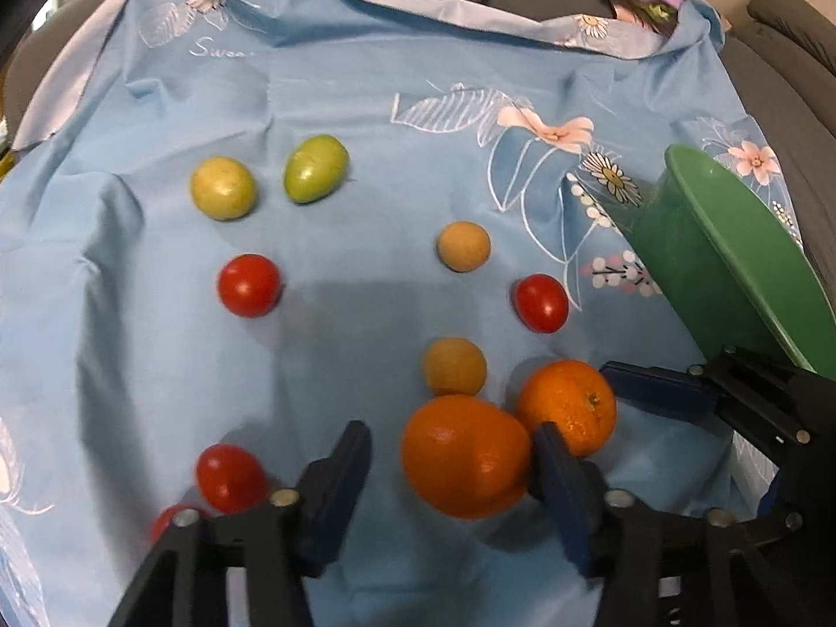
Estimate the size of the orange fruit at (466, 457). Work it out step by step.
Real span ≈ 4.2 cm
Edges: (401, 449), (530, 465)
Span in the image = sqrt((530 - 401)^2 + (465 - 449)^2) = 130 px
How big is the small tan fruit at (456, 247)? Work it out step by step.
Real span ≈ 2.7 cm
Edges: (437, 247), (490, 247)
Span in the image = 490 - 437 = 53 px
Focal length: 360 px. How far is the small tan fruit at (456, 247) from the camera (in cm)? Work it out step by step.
Distance = focal length * real span / span in the image = 360 * 2.7 / 53 = 18.3 cm
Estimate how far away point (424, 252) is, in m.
0.183
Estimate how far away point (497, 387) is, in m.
0.158
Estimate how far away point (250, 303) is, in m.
0.132
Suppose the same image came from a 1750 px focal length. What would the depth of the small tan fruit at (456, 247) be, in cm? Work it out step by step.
Distance = focal length * real span / span in the image = 1750 * 2.7 / 53 = 89.2 cm
